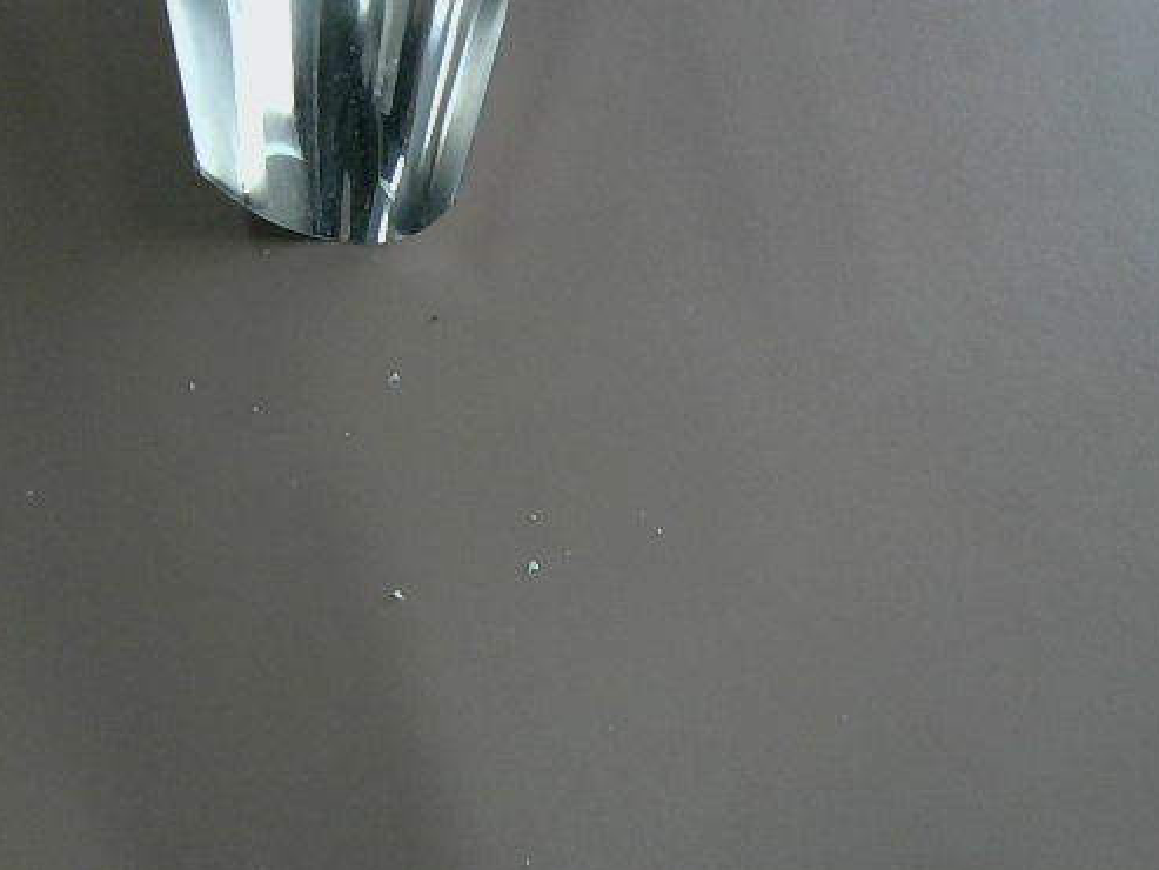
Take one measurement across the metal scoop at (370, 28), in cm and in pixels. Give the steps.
Real size ≈ 8.3 cm
Edges: (170, 28), (501, 28)
Apparent size = 501 − 170 = 331 px
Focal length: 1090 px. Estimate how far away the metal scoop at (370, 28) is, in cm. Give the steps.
Depth = focal length × real size ÷ apparent size = 1090 × 8.3 ÷ 331 = 27.3 cm
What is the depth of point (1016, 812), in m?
0.328
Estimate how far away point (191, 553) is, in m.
0.310
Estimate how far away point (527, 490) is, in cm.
31.5
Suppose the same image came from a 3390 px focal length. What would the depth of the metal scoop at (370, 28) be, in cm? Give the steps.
Depth = focal length × real size ÷ apparent size = 3390 × 8.3 ÷ 331 = 85.0 cm
